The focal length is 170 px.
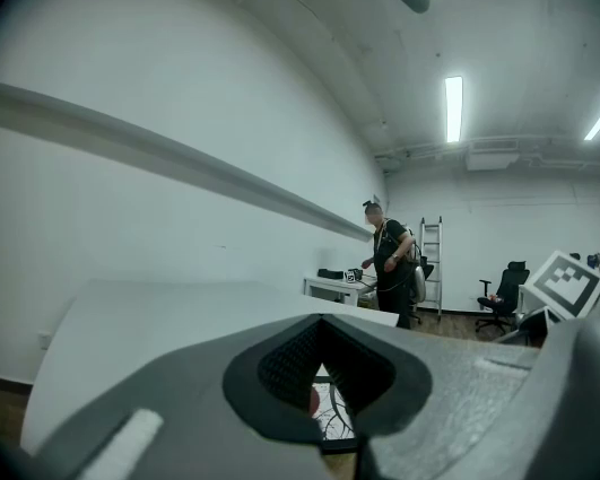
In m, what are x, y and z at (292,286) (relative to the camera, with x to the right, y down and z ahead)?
(-0.073, 0.410, 1.488)

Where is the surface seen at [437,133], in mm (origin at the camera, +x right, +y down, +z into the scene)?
(2287, -1782, 2014)

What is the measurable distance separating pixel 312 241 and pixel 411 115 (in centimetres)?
243.7

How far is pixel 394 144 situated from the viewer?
8.475ft

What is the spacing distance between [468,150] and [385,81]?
74.87 inches

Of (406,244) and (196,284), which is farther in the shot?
(406,244)

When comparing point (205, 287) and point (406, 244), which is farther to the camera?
point (406, 244)

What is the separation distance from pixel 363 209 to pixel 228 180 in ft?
6.266

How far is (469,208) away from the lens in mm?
2201

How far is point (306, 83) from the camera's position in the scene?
4.611 feet

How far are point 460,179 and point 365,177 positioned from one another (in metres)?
2.009

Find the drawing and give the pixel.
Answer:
[335,412]

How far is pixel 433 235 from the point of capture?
258.1 cm

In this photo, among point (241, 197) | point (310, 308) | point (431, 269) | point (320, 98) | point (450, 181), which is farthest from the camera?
point (450, 181)

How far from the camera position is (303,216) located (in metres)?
1.602

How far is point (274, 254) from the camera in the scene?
1.349m

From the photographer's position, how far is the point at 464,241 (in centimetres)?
223.0

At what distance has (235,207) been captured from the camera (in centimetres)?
110.9
